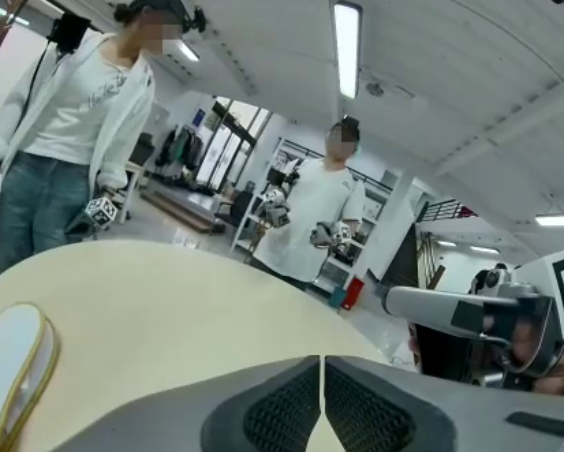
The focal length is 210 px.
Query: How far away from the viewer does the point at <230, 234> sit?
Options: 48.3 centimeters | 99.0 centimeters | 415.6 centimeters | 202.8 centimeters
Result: 415.6 centimeters
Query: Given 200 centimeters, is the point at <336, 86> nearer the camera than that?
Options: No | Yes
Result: No
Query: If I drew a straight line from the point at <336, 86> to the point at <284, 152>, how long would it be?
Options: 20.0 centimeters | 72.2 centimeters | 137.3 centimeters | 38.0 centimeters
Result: 137.3 centimeters
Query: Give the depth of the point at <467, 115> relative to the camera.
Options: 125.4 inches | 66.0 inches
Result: 66.0 inches
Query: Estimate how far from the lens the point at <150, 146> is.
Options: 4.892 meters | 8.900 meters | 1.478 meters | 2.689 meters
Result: 2.689 meters
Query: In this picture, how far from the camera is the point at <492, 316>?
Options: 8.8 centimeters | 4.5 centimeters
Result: 8.8 centimeters
